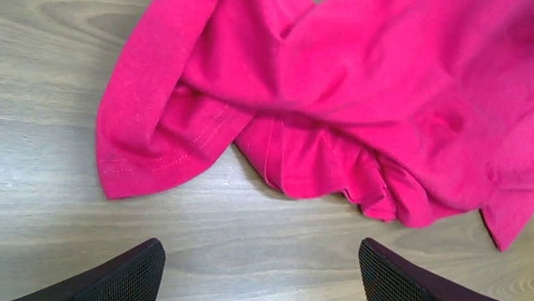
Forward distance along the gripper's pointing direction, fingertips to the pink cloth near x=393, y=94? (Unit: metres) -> 0.177 m.
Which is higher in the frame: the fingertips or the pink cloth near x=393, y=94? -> The pink cloth near x=393, y=94.
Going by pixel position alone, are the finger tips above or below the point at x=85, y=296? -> Above.
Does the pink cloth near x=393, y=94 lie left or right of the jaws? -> Right.
